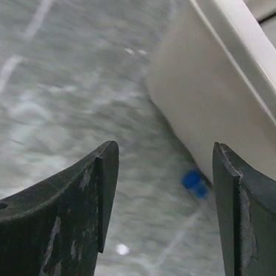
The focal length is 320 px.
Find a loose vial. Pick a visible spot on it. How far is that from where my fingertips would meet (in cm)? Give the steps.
Where the fingertips would meet: at (165, 151), depth ≈ 14.9 cm
Loose vial: at (196, 184), depth ≈ 23.9 cm
Forward = object depth - fingertip depth = 23.9 - 14.9 = 9.0 cm
Right of the fingertips ≈ 2.0 cm
Down from the fingertips ≈ 3.6 cm
Total distance = √(forward² + right² + down²) = √(9.0² + 2.0² + 3.6²) = 9.9 cm
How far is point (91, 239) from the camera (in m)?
0.103
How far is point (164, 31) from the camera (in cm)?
27.0
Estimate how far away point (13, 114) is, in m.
0.208
